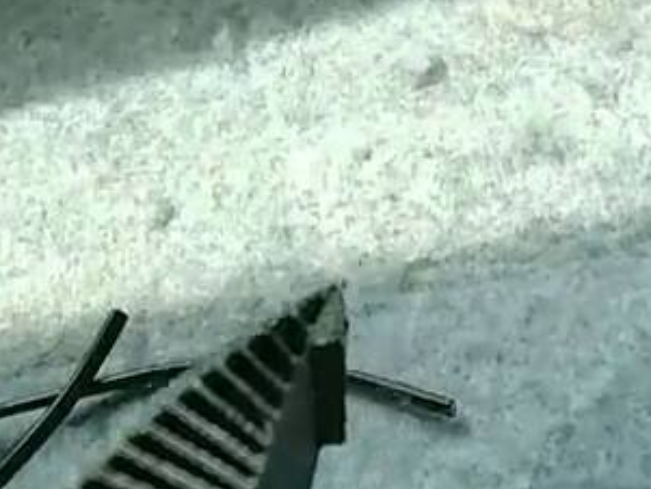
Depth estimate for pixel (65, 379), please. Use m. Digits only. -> 0.269
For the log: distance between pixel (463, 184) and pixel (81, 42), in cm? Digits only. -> 13.8
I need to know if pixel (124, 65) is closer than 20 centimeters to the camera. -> No
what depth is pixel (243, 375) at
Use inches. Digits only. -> 4.5
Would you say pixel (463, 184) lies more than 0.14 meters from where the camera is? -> Yes
